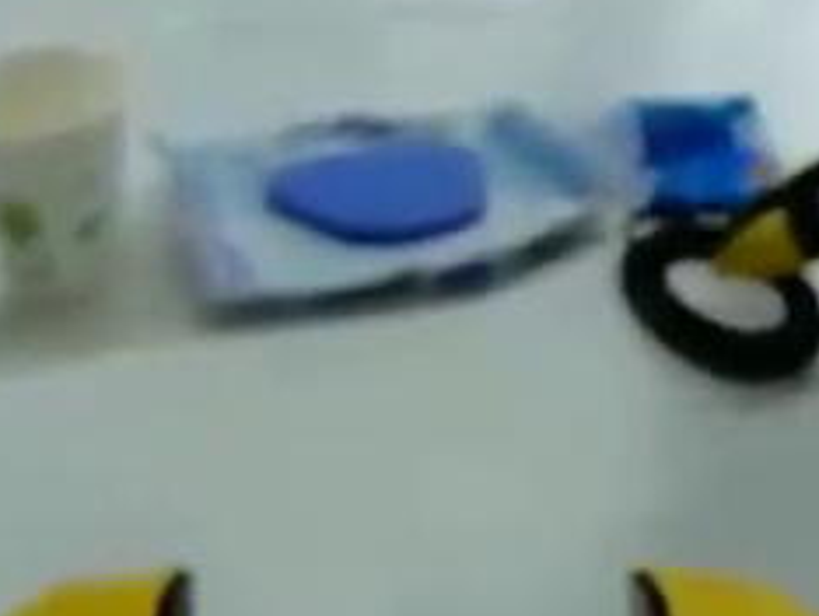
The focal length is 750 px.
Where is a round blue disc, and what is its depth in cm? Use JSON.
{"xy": [386, 190], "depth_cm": 33.0}
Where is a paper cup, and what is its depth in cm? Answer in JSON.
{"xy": [43, 110], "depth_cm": 23.5}
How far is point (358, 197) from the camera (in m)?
0.322
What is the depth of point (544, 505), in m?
0.232
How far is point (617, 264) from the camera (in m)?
0.344
